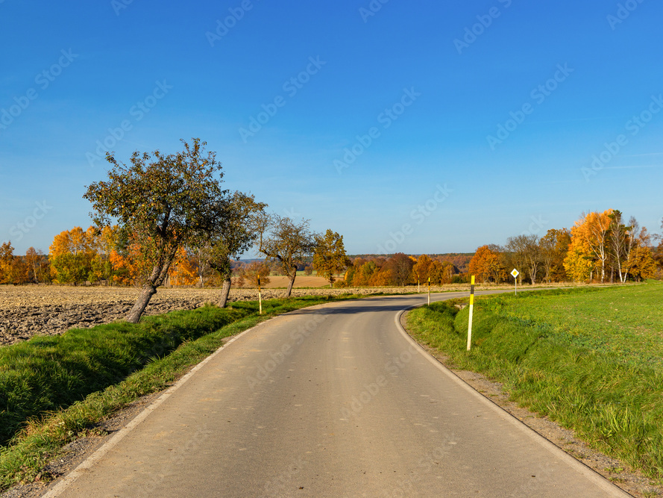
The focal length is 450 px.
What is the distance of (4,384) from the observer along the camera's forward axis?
6613mm

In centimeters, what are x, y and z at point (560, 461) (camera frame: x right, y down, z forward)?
(243, 225, 482)

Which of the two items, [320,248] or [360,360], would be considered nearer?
[360,360]

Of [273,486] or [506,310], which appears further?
[506,310]

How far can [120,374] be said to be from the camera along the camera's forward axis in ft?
30.8

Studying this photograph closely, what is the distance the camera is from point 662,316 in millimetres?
20451

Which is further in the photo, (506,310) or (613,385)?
(506,310)

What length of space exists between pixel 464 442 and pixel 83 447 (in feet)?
14.5

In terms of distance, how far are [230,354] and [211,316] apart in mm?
8504

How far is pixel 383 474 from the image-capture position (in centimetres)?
440

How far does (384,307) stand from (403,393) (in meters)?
22.6

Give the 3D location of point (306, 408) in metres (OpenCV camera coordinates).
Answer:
(-0.37, 2.37, 6.71)

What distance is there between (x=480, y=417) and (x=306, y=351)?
243 inches

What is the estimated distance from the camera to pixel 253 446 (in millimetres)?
5112

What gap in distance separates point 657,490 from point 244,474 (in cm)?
385

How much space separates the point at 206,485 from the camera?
409cm

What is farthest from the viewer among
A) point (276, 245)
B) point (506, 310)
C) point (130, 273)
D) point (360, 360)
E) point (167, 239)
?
point (130, 273)

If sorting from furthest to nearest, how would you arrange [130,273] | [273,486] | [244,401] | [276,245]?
[130,273] → [276,245] → [244,401] → [273,486]

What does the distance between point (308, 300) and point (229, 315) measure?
14384mm

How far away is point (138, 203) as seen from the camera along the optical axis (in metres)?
16.4

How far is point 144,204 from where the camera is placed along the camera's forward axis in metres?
16.0

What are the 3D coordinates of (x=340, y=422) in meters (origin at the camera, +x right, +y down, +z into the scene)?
(0.12, 2.32, 6.01)

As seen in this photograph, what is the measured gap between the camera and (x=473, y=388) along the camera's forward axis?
8.19 meters
